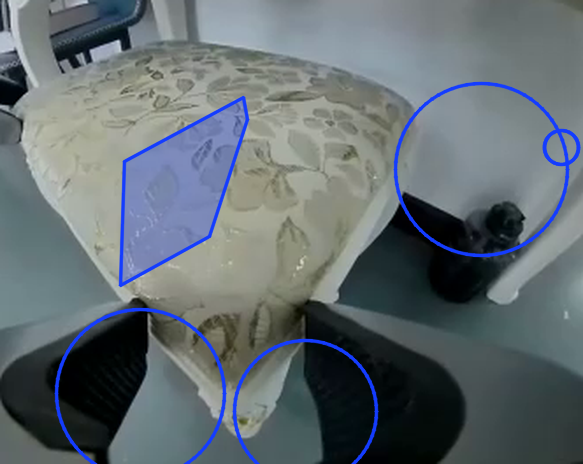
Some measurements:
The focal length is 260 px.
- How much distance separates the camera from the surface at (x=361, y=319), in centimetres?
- Approximately 9.7 cm
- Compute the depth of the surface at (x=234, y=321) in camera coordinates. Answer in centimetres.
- Approximately 10.2 cm
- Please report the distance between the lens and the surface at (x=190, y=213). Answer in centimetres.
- Approximately 10.4 cm
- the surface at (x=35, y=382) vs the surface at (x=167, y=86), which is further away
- The surface at (x=167, y=86)
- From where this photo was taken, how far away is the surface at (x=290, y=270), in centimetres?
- Approximately 10.8 cm
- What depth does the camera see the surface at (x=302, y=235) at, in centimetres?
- Approximately 11.2 cm
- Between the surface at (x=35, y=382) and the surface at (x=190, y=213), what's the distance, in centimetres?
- Approximately 7.9 cm
